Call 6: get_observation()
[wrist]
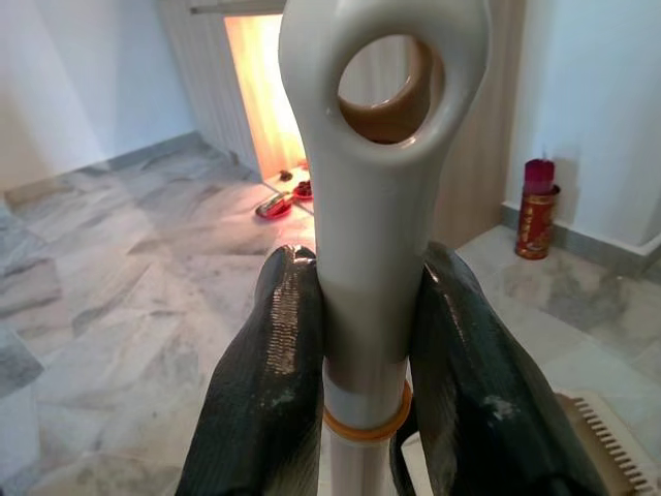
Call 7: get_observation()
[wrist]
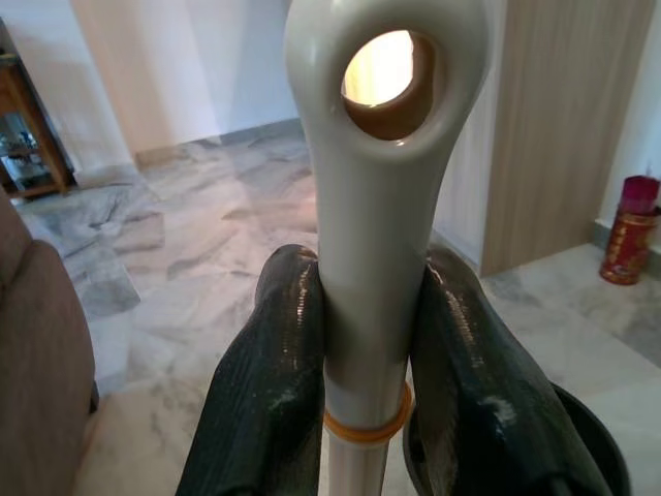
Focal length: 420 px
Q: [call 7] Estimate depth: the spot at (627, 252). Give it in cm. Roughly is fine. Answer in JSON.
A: {"estimate_cm": 113}
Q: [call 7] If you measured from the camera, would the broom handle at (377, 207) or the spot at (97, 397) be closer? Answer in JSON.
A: {"estimate": "broom handle at (377, 207)"}
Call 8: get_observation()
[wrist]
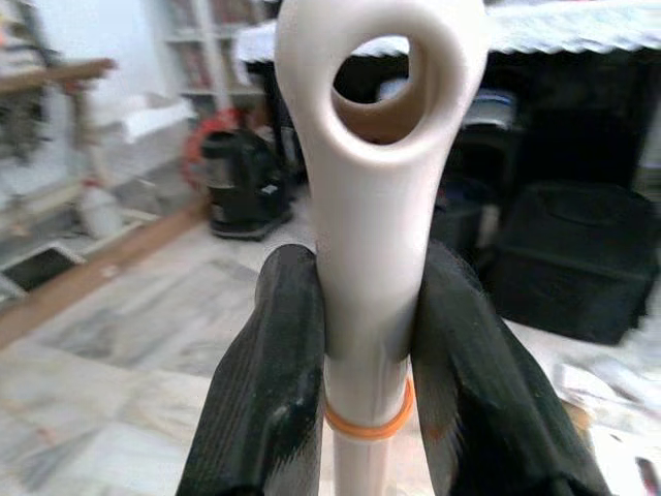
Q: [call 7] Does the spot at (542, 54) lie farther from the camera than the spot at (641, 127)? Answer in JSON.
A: {"estimate": false}
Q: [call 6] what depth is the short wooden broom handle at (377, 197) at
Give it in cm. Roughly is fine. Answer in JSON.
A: {"estimate_cm": 6}
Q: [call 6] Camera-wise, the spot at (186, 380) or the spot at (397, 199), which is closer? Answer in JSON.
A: {"estimate": "spot at (397, 199)"}
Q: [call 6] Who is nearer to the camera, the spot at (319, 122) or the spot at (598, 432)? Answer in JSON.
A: {"estimate": "spot at (319, 122)"}
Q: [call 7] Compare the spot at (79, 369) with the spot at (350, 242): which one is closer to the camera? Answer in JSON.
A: {"estimate": "spot at (350, 242)"}
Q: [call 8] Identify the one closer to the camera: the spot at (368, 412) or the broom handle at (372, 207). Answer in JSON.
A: {"estimate": "broom handle at (372, 207)"}
